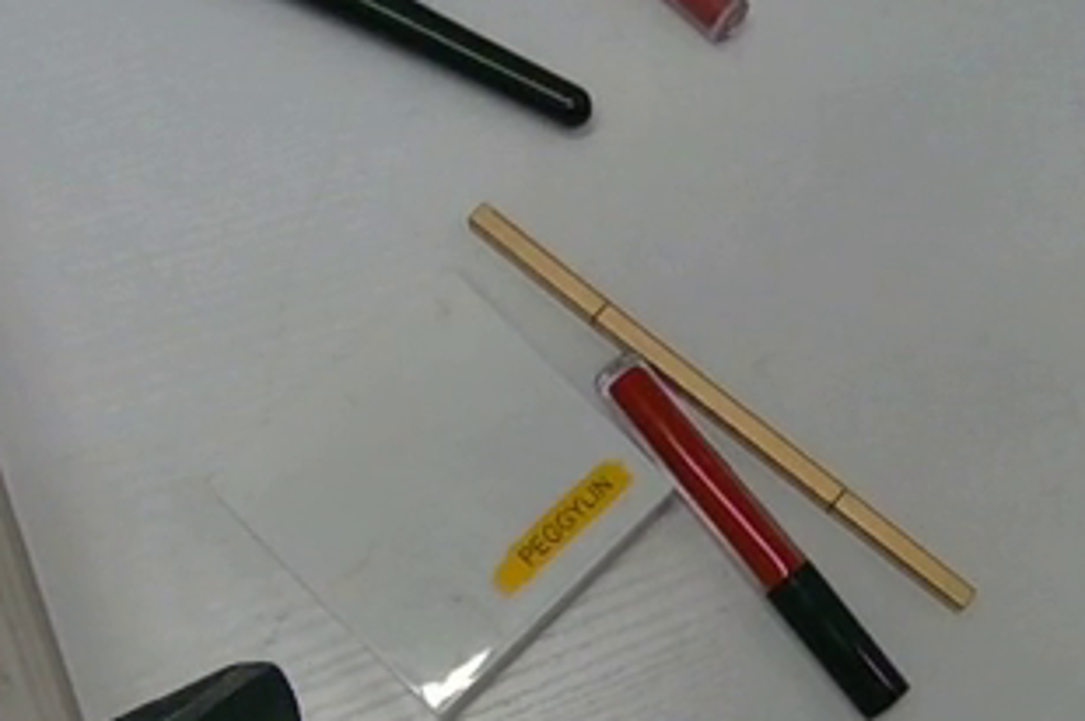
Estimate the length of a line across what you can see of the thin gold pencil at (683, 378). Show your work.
Physical size ≈ 15.1 cm
Endpoints: (473, 212), (967, 602)
Size in the image = √((967 − 473)² + (602 − 212)²) = 629 px
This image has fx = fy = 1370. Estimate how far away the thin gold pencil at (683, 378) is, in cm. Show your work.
Depth = focal length × physical size ÷ size in the image = 1370 × 15.1 ÷ 629 = 32.9 cm
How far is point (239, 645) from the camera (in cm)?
30.7
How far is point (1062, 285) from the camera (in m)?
0.351
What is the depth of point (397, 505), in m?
0.306
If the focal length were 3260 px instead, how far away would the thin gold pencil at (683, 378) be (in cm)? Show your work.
Depth = focal length × physical size ÷ size in the image = 3260 × 15.1 ÷ 629 = 78.3 cm
